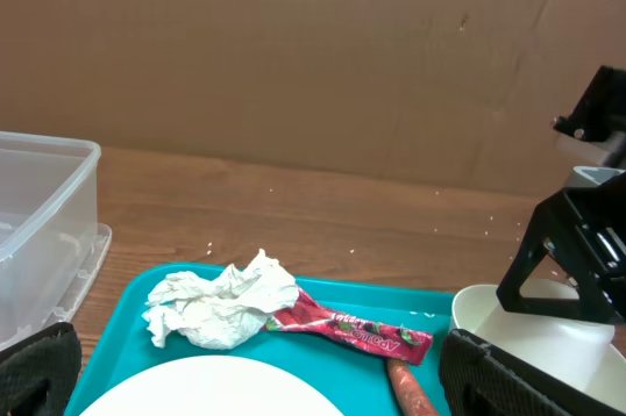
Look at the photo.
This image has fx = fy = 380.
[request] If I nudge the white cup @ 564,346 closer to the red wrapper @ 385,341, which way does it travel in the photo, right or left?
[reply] Left
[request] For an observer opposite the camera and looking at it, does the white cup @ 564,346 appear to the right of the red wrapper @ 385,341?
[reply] No
